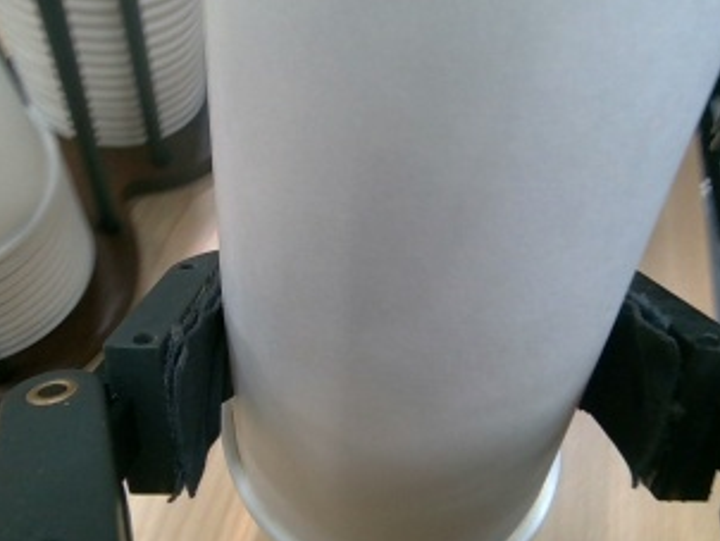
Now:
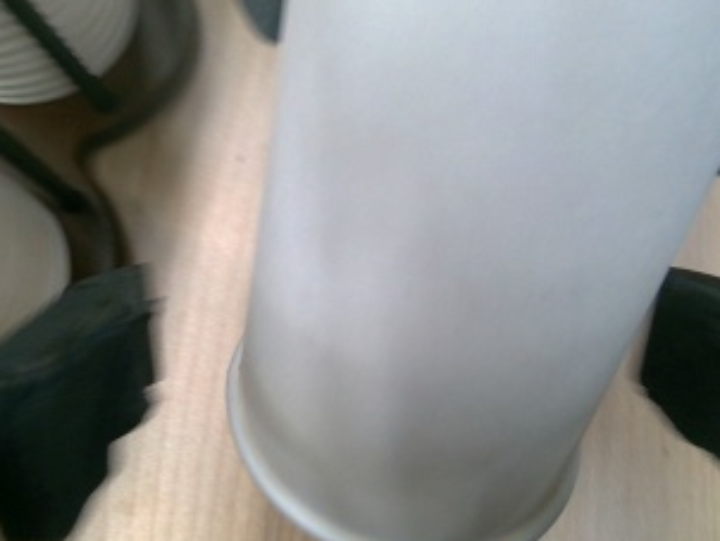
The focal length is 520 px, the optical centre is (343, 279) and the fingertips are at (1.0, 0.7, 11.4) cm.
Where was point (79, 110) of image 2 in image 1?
[140, 160]
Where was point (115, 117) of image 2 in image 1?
[164, 173]
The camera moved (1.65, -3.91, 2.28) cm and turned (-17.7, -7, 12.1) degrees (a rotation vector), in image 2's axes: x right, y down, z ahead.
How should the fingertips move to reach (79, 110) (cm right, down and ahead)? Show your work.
In image 1: (140, 160)
Lens distortion: small
Corrected for the turn = (140, 160) rotated by (17.7, 7, -12.1) degrees = (153, 28)
Shift in y = 28 - 110 = -82 px
Pixels from centre = 28 - 279 = -251 px
Depth = (focal length · move down - pixels from centre · move ahead) / shift = (520 · (-3.91) - (-251) · 2.28) / (-82) = (-2033.2 - (-572.28)) / (-82) = -1460.92 / (-82) = 17.8 cm
Right of the camera = (x - centre x) · depth / focal length = (79 - 343) · 17.8 / 520 = -9.0 cm
Down from the camera = (y - centre y) · depth / focal length = (110 - 279) · 17.8 / 520 = -5.8 cm
Offset = (right, down, depth) - fingertips = (-9.0, -5.8, 17.8) - (1.0, 0.7, 11.4) = (-10.0, -6.5, 6.4) cm
Would closing now pinch that exact spot? no
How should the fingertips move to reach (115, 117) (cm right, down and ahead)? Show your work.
In image 1: (164, 173)
Lens distortion: small
Corrected for the turn = (164, 173) rotated by (17.7, 7, -12.1) degrees = (181, 36)
Shift in y = 36 - 117 = -81 px
Pixels from centre = 36 - 279 = -243 px
Depth = (focal length · move down - pixels from centre · move ahead) / shift = (520 · (-3.91) - (-243) · 2.28) / (-81) = (-2033.2 - (-554.04)) / (-81) = -1479.16 / (-81) = 18.3 cm
Right of the camera = (x - centre x) · depth / focal length = (115 - 343) · 18.3 / 520 = -8.0 cm
Down from the camera = (y - centre y) · depth / focal length = (117 - 279) · 18.3 / 520 = -5.7 cm
Offset = (right, down, depth) - fingertips = (-8.0, -5.7, 18.3) - (1.0, 0.7, 11.4) = (-9.0, -6.4, 6.9) cm
Would closing now pinch that exact spot? no
